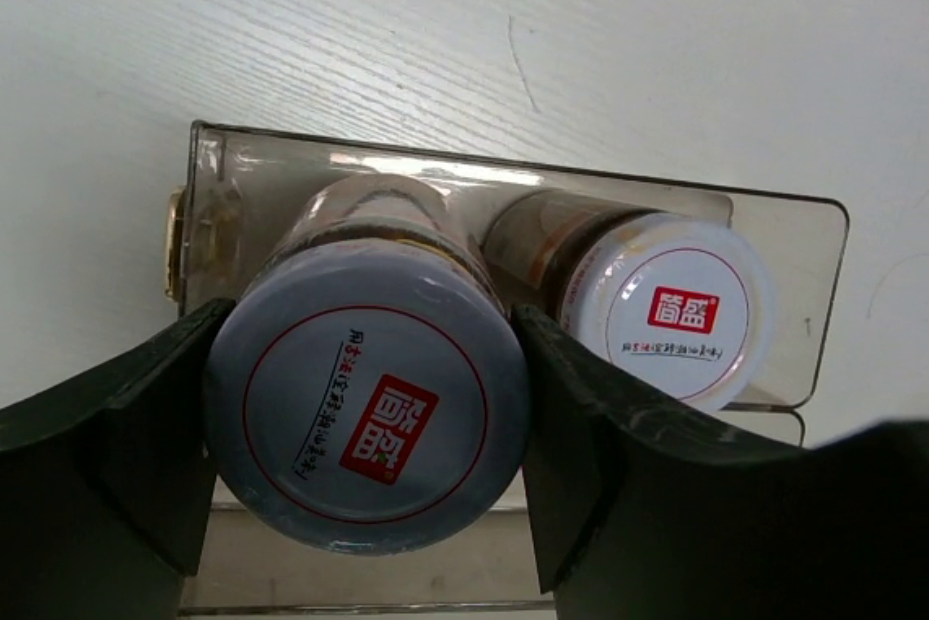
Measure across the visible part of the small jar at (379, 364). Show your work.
Physical span ~ 5.7 cm
Edges: (209, 438), (501, 312)
Apparent span = sqrt((501 - 209)**2 + (438 - 312)**2) = 318 px
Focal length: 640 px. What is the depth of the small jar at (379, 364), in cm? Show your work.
Depth = focal length * physical span / apparent span = 640 * 5.7 / 318 = 11.5 cm
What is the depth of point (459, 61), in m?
0.255
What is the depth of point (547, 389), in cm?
10.8
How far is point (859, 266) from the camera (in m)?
0.301
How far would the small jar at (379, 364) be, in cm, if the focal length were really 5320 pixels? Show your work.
Depth = focal length * physical span / apparent span = 5320 * 5.7 / 318 = 95.4 cm
